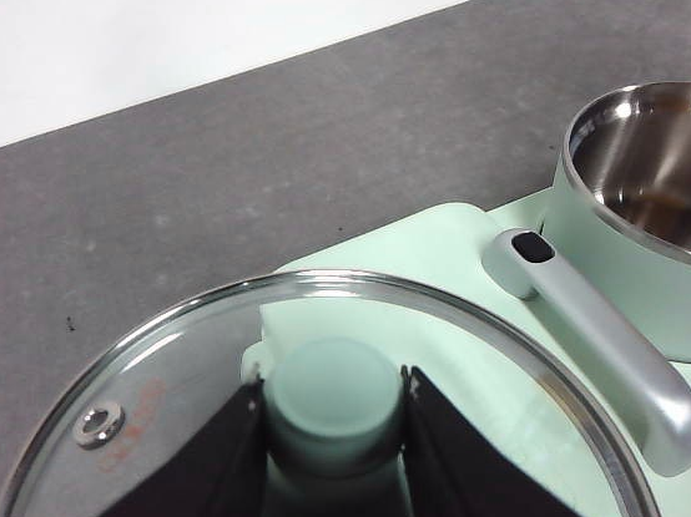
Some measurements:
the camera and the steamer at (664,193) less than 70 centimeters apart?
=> Yep.
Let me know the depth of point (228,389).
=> About 16.4 centimeters from the camera.
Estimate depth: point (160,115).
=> 62.6 centimeters, roughly.
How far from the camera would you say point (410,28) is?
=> Point (410,28) sits about 71.4 centimeters away.
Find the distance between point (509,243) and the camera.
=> It's 31.6 centimeters away.
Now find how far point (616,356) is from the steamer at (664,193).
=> Around 18.3 centimeters.
